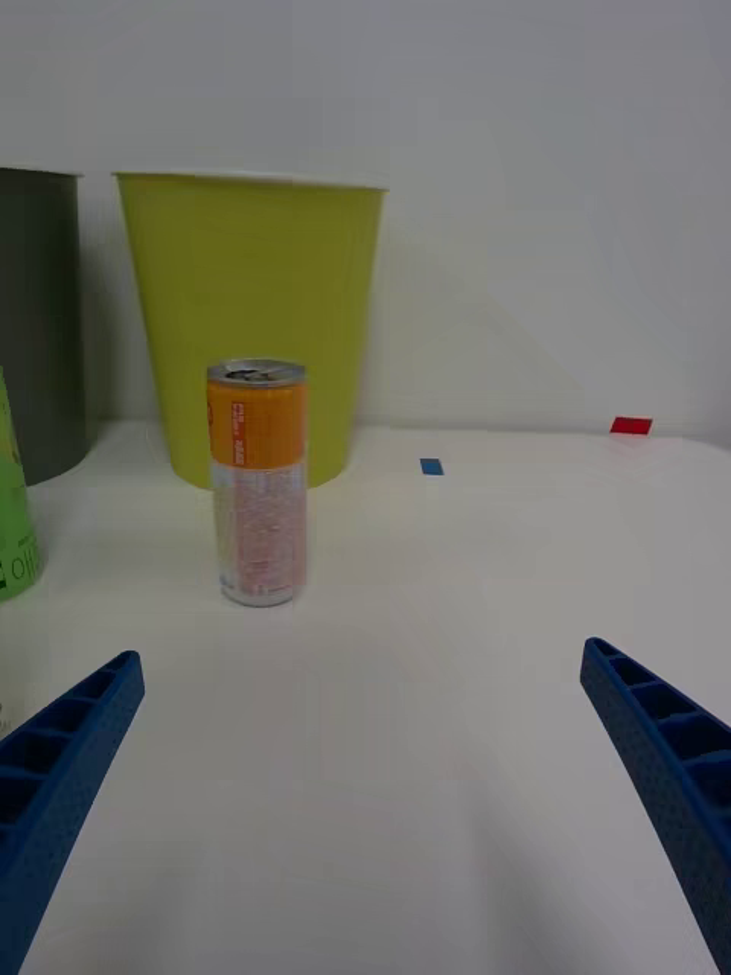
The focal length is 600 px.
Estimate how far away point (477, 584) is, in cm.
38.0
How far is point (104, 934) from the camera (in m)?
0.189
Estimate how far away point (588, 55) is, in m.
0.496
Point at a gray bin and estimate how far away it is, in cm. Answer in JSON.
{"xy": [38, 337], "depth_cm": 44.1}
